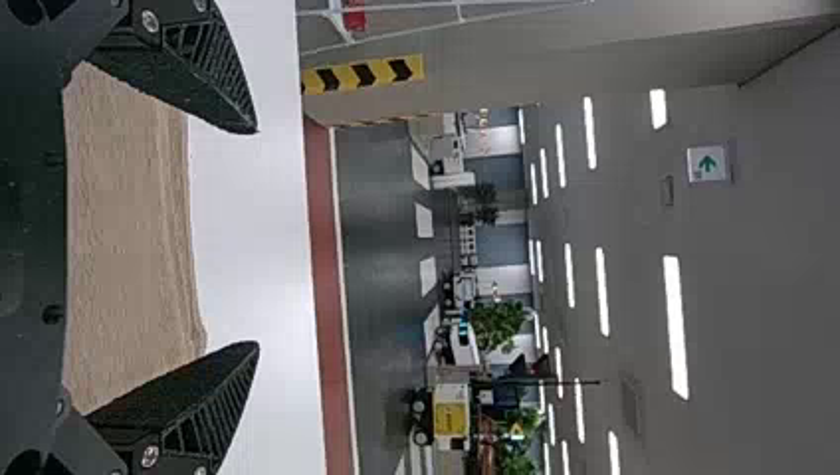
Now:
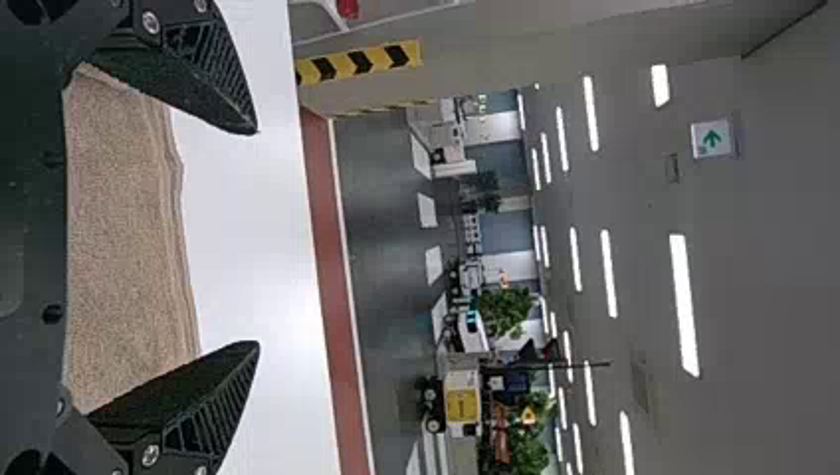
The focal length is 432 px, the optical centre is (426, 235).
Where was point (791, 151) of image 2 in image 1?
[784, 180]
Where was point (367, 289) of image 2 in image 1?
[360, 298]
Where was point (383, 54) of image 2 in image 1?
[387, 68]
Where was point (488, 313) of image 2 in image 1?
[480, 326]
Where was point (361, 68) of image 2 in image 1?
[365, 81]
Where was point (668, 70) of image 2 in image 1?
[666, 94]
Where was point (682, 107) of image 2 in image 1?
[679, 131]
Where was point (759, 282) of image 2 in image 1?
[750, 307]
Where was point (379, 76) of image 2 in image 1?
[382, 89]
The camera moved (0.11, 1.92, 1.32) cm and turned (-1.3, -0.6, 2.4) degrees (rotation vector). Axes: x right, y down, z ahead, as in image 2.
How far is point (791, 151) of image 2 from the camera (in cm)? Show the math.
In image 1: (784, 180)
Lens distortion: small
Corrected for the turn = (784, 180) rotated by (1.3, 0.6, -2.4) degrees = (790, 154)
Shift in y = 154 - 151 = 3 px, too small to triangulate
Depth ≈ 231.7 cm
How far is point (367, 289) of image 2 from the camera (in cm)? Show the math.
In image 1: (360, 298)
Lens distortion: small
Corrected for the turn = (360, 298) rotated by (1.3, 0.6, -2.4) degrees = (367, 291)
Shift in y = 291 - 289 = 2 px, too small to triangulate
Depth ≈ 371.7 cm
